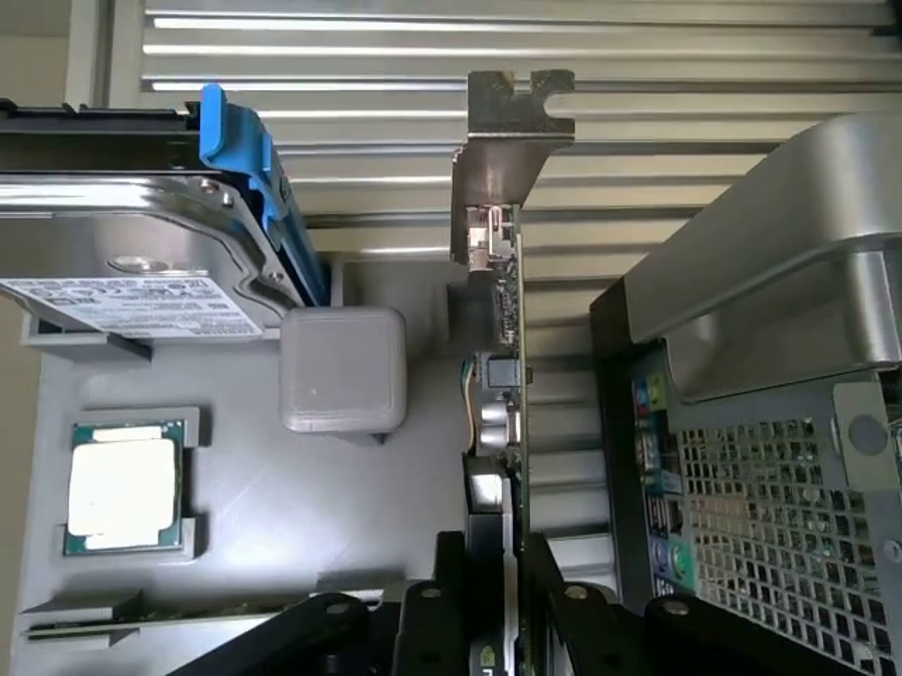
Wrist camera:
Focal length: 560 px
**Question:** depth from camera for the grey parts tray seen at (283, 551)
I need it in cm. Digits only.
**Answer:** 24.4

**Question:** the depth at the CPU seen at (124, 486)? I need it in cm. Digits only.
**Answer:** 22.9

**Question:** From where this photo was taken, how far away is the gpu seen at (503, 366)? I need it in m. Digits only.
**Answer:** 0.138

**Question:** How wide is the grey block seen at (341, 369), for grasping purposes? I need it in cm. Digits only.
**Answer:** 2.8

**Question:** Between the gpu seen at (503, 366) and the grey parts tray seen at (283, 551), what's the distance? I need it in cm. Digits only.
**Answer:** 16.1

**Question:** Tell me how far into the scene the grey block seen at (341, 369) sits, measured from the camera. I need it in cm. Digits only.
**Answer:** 12.3

